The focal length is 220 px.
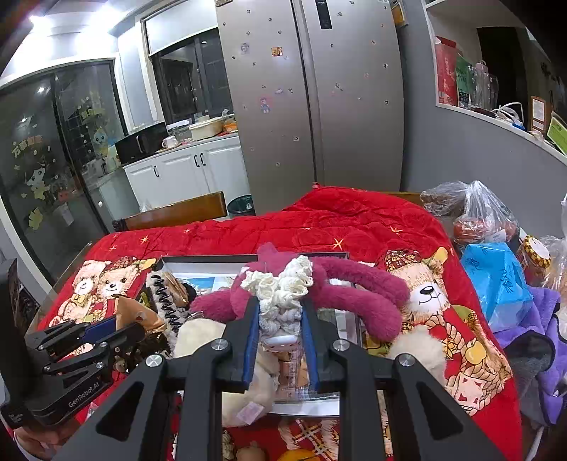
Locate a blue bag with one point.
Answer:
(500, 280)

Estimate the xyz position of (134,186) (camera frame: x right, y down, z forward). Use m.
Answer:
(-1.430, -0.583, 1.760)

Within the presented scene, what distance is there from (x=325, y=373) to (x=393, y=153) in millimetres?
1245

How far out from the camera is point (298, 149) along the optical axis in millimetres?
1081

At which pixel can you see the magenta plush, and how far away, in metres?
(354, 291), 0.207 metres

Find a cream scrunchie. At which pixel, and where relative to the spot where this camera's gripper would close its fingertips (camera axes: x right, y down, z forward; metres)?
(280, 284), offset (0.000, -0.014, -0.005)

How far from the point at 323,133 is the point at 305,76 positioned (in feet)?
1.054

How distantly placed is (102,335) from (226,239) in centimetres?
30.4

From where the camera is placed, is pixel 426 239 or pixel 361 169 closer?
pixel 426 239

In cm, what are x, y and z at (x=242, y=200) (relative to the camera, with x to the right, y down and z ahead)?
(-29.4, -35.8, 170.7)

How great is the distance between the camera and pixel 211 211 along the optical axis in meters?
0.593

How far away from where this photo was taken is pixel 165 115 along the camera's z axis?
1.747 m

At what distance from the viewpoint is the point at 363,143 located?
100.1 cm

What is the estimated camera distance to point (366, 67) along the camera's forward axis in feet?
2.409

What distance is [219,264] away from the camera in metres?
0.337

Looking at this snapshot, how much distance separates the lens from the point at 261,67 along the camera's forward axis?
80.8 centimetres

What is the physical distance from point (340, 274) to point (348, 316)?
57 mm

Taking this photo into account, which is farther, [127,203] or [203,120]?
[127,203]

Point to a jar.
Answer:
(537, 254)

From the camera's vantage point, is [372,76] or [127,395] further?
[372,76]

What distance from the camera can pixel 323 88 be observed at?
0.851 m
